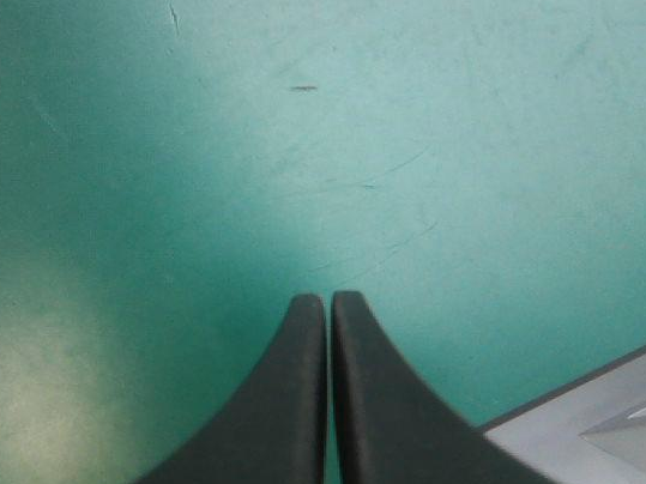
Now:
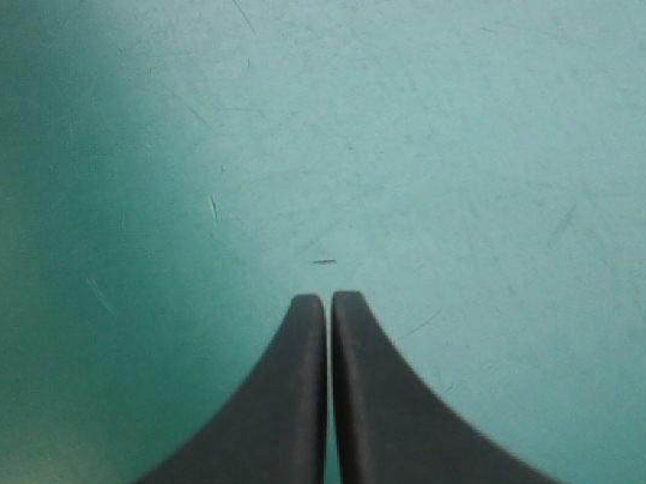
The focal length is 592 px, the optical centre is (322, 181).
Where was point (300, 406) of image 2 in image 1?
on the gripper
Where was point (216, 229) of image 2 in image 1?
[180, 47]
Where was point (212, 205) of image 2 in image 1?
[175, 18]
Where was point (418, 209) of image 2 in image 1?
[415, 33]
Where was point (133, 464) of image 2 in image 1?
[96, 293]
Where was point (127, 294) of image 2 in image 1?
[80, 116]
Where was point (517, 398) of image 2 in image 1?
[502, 239]
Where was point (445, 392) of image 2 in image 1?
[428, 231]
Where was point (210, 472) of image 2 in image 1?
on the gripper
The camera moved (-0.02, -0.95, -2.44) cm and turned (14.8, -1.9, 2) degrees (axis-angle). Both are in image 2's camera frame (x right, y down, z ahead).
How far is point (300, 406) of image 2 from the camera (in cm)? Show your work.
In image 1: it moves with the camera, so can't triangulate
Depth ~ 7.7 cm
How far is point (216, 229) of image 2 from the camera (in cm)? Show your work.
In image 1: (180, 47)
Lens distortion: small
Corrected for the turn = (180, 47) rotated by (-14.8, 1.9, -2) degrees = (202, 207)
Parallax in y = 207 - 229 = -22 px
Pixels from centre = 207 - 181 = 26 px
Depth = (focal length * move down - pixels from centre * move ahead) / parallax = (592 * (-0.95) - 26 * (-2.44)) / (-22) = (-562.4 - (-63.44)) / (-22) = -498.96 / (-22) = 22.7 cm
